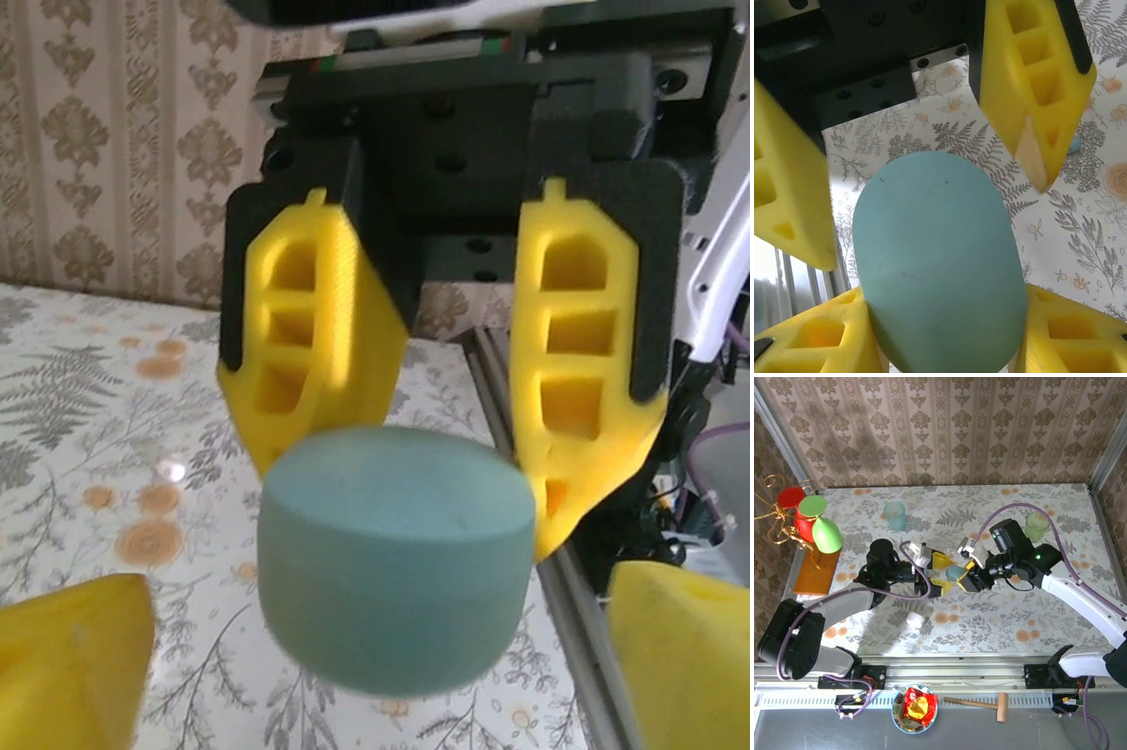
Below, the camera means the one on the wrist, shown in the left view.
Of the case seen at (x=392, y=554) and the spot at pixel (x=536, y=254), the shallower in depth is the case seen at (x=392, y=554).
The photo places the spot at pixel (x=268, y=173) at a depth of 12.5 centimetres.
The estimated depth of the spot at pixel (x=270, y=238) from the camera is 11.9 centimetres.
